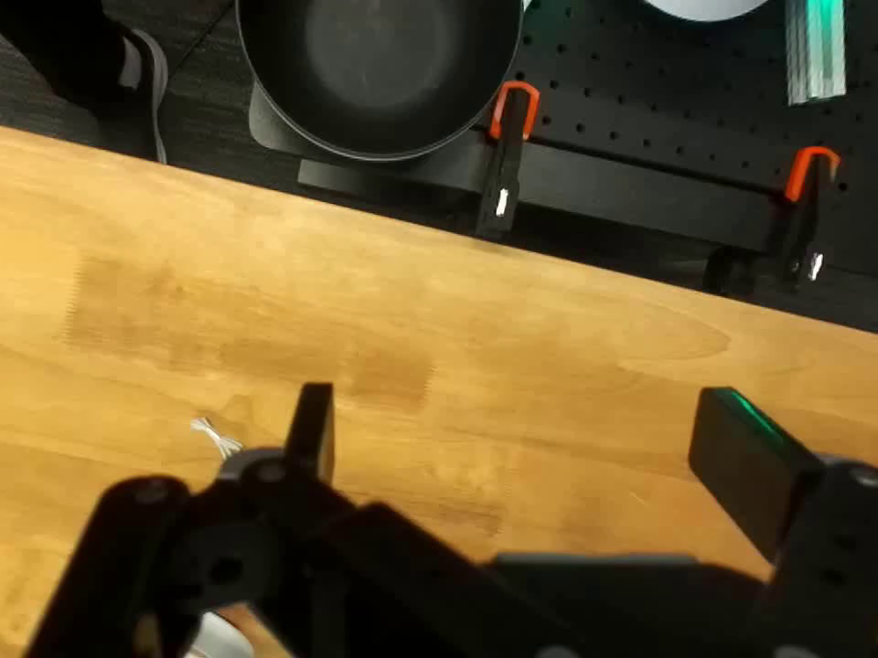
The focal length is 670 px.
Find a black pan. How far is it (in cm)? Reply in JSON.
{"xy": [380, 55], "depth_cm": 56.5}
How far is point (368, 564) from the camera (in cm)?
8.6
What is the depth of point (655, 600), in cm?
8.8
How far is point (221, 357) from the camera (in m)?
0.506
